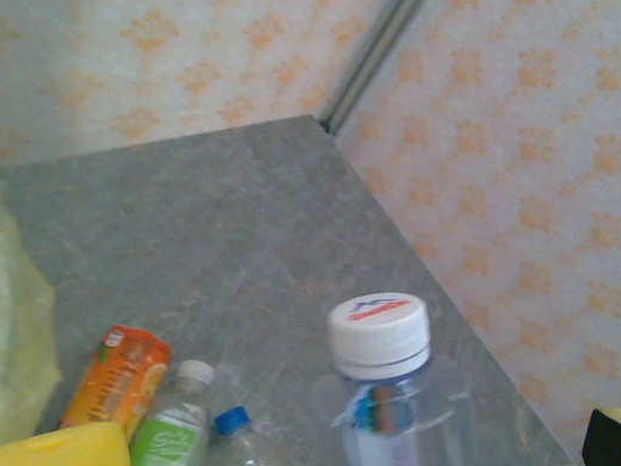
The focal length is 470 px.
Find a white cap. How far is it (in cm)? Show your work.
Location: (192, 368)
Endpoints: (179, 366), (213, 375)
Span in pixels = sqrt((213 - 179)^2 + (375 - 366)^2) = 35 px
Physical span: about 3.1 cm
Depth = focal length * physical span / span in pixels = 470 * 3.1 / 35 = 41.6 cm
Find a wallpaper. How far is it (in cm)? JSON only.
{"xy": [541, 134], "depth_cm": 59.2}
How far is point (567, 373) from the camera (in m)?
0.680
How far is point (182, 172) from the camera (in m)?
0.588
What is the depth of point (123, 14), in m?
0.425
